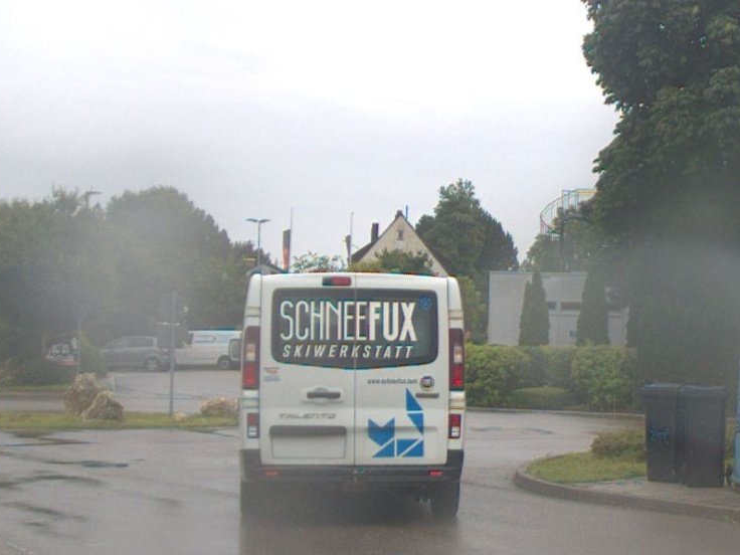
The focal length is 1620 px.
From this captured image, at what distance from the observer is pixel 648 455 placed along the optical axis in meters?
17.5

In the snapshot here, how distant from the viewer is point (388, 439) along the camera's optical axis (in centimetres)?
1288

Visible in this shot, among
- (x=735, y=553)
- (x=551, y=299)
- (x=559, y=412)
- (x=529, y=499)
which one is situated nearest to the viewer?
(x=735, y=553)

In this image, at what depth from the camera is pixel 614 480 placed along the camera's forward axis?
16.0 meters

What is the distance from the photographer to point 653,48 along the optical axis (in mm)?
18129

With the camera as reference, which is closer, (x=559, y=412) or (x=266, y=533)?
(x=266, y=533)

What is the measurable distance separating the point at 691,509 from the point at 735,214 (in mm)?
4848

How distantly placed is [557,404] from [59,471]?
28.0 metres

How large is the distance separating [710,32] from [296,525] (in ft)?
27.3

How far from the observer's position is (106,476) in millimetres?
17562

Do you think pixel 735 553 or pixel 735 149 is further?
pixel 735 149

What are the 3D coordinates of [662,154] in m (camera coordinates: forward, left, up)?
(18.46, -3.35, 1.35)

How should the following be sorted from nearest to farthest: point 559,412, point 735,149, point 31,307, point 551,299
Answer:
point 735,149 → point 559,412 → point 31,307 → point 551,299

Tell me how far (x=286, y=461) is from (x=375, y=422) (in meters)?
0.76

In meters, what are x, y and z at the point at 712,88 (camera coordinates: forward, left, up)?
(17.97, -3.82, 2.01)

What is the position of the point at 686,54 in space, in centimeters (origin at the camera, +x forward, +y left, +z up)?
(1815, -356, 240)

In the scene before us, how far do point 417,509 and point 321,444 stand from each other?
91cm

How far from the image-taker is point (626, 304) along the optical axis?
48307 mm

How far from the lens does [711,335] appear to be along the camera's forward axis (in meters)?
42.8

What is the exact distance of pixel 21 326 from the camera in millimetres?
57493

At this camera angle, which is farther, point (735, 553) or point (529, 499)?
point (529, 499)

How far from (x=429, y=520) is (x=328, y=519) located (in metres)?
0.91

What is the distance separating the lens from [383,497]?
12.9m
